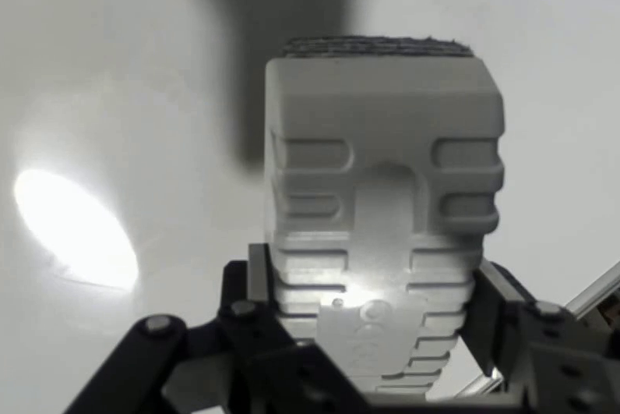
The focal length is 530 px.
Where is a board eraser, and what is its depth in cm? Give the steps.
Pixel: (386, 118)
Opposite edges: (269, 215), (498, 215)
Apparent span = 498 - 269 = 229 px
Actual span ~ 5.9 cm
Depth = focal length * actual span / apparent span = 530 * 5.9 / 229 = 13.7 cm
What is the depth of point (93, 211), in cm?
26.1
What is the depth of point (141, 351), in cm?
11.0
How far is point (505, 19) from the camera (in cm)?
26.7
